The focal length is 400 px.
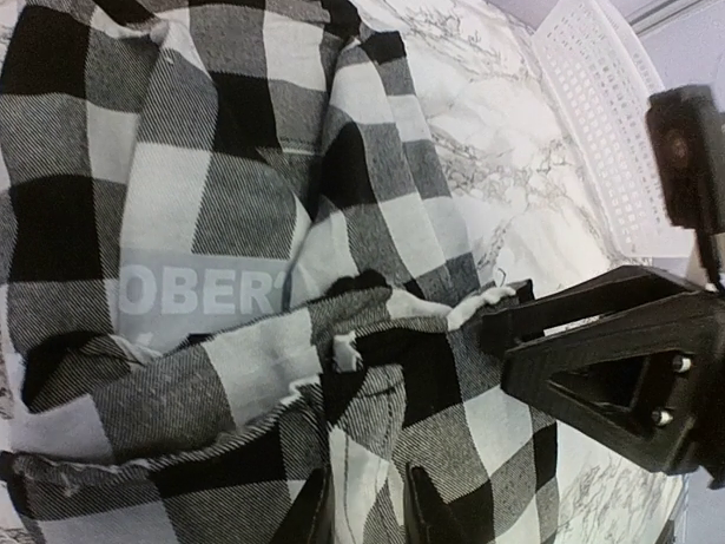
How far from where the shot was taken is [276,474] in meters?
0.108

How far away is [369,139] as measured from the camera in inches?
7.22

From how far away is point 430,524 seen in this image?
6.4 cm

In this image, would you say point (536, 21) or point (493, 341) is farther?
point (536, 21)

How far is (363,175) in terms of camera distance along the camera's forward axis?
0.173 m

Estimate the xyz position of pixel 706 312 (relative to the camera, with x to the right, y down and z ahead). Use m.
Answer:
(0.115, 0.013, 0.098)

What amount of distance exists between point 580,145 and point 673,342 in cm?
34.7

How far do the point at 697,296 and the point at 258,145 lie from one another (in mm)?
186

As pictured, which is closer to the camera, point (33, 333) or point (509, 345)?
point (33, 333)

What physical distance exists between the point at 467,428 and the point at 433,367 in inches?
1.25

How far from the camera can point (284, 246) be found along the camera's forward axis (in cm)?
14.0

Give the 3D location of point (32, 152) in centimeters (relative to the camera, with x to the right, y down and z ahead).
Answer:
(-10.9, -4.0, 9.7)

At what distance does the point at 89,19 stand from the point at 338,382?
0.170 m

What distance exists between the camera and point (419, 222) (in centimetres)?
19.7

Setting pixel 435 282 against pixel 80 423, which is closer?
pixel 80 423

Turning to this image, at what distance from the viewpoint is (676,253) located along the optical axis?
310mm

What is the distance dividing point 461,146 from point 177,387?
0.228 metres

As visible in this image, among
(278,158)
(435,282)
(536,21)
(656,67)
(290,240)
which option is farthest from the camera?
(656,67)

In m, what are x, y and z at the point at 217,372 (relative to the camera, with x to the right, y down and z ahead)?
(-0.044, 0.030, 0.113)

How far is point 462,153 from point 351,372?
187 mm

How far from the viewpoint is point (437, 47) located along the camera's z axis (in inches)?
10.98

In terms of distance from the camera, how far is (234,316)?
0.428 ft

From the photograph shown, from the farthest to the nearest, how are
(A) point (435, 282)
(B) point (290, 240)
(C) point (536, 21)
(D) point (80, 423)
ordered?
(C) point (536, 21)
(A) point (435, 282)
(B) point (290, 240)
(D) point (80, 423)
